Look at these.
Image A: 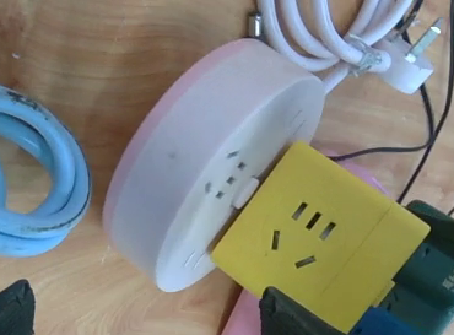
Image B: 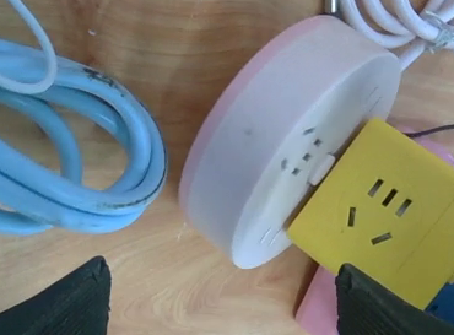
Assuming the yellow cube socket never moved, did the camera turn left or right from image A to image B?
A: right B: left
B
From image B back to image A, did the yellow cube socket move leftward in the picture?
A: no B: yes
B
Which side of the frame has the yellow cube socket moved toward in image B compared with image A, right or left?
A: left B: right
B
